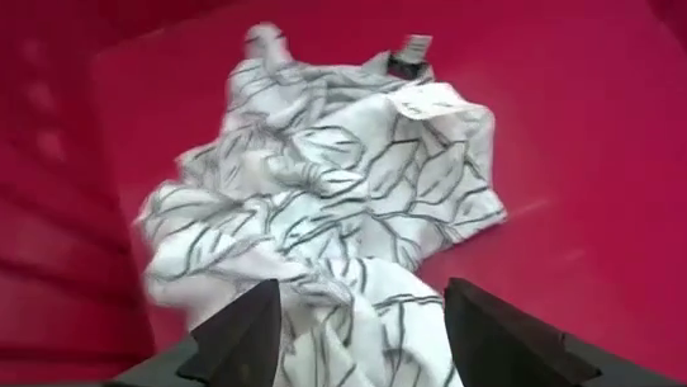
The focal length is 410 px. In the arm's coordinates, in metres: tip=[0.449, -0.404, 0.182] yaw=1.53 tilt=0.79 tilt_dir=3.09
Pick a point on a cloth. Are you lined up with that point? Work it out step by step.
Cloth: at (333, 188)
Going straight down, the gripper lands at: (350, 330)
Gap right in the picture ~ -0.006 m
Gap up in the picture ~ 0.063 m
Picture right, in the arm's axes = (cos(yaw), sin(yaw)) = (cos(1.53), sin(1.53)) = (0.041, 0.999)
Picture up, in the arm's axes = (-sin(yaw), cos(yaw)) = (-0.999, 0.041)
Move = gap right * picture right + gap up * picture up = -0.006 * (0.041, 0.999) + 0.063 * (-0.999, 0.041) = (-0.063, -0.003) m
Target = tip + move = (0.449, -0.404) + (-0.063, -0.003) = (0.386, -0.407) m
Length of the move = sqrt((-0.063)**2 + (-0.003)**2) = 0.063 m
Lined up (within 0.02 m)? 0.063 >= 0.02, so no
